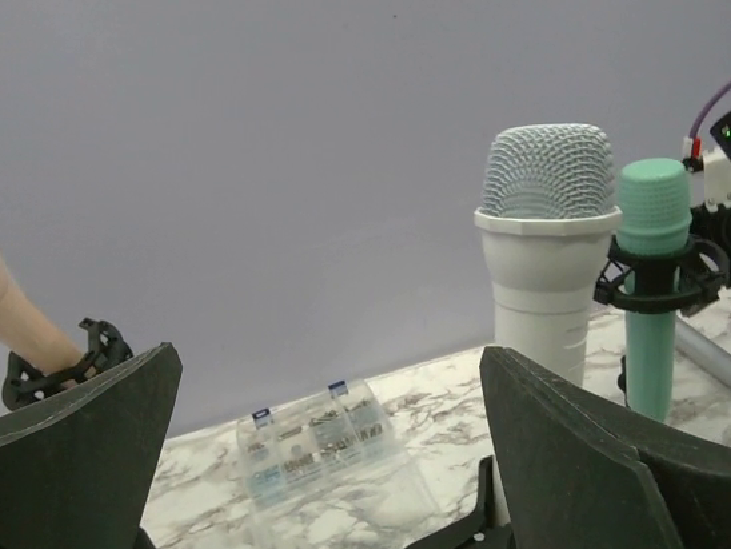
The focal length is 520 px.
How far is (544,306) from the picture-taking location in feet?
0.606

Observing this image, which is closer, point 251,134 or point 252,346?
point 251,134

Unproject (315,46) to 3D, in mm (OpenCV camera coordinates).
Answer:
(-60, -273, 634)

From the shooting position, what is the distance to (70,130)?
0.625 meters

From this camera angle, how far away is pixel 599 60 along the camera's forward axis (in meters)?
0.699

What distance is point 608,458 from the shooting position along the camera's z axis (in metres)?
0.075

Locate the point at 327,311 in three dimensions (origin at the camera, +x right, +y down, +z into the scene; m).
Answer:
(-0.057, 0.056, 0.780)

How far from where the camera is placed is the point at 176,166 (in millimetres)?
661

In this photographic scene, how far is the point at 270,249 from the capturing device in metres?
0.726

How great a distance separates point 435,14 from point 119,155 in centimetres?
42.4

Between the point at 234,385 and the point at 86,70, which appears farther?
the point at 234,385

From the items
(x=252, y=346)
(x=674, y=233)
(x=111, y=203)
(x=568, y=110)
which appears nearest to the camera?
(x=674, y=233)

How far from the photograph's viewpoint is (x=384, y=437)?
69.9cm

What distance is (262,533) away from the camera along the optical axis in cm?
60.5

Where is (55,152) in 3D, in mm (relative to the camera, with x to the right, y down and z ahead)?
(-378, -148, 631)

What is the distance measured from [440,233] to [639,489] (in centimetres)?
70.2

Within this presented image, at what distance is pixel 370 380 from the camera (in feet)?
2.718

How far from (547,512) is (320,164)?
62.9 centimetres

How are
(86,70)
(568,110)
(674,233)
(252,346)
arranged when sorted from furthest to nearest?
1. (252,346)
2. (568,110)
3. (86,70)
4. (674,233)

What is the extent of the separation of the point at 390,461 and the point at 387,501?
0.062m

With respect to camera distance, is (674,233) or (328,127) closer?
(674,233)

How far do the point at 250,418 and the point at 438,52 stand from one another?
0.592 meters

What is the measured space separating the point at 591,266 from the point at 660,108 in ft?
2.265
